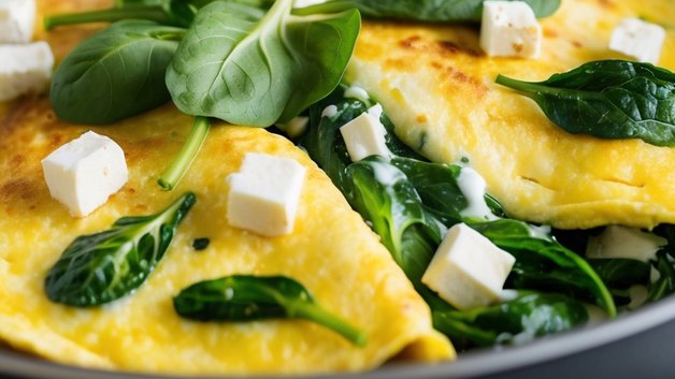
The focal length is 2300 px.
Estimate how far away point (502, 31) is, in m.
0.576
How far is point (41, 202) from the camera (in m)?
0.538
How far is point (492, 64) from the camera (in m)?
0.581
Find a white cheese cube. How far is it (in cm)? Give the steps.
Pixel: (468, 268)
Endpoints: (428, 267), (510, 272)
Apparent span = sqrt((510 - 428)^2 + (272 - 267)^2) = 82 px
Real span: about 1.8 cm
Depth = focal length * real span / apparent span = 2300 * 1.8 / 82 = 50.5 cm
